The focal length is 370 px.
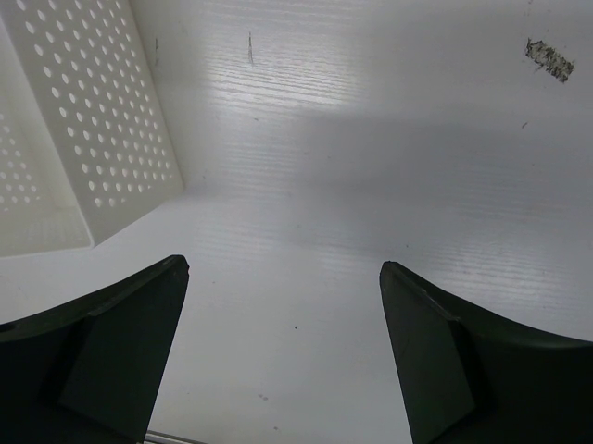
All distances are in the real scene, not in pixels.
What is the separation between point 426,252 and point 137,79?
0.743ft

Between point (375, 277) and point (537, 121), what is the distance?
0.145 m

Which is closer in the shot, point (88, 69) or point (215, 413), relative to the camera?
point (88, 69)

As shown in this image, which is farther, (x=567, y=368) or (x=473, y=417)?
(x=473, y=417)

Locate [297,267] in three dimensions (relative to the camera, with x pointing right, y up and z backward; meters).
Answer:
(0.001, -0.033, -0.281)

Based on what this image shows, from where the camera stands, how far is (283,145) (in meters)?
0.248

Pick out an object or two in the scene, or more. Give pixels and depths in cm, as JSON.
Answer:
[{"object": "perforated tray", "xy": [84, 121], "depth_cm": 18.4}]

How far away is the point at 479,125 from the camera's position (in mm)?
222

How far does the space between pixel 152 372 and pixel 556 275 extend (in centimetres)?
26.2

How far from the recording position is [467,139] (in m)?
0.227

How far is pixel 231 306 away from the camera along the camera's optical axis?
0.307 metres

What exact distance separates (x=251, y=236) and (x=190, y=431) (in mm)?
242

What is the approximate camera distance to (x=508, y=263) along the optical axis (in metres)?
0.251

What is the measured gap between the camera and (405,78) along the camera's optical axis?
0.220 metres

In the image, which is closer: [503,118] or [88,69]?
[88,69]

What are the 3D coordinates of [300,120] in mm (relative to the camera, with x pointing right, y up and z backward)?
(3, 69, -240)

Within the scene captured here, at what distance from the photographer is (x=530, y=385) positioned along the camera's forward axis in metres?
0.054

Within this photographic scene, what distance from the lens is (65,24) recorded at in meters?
0.179
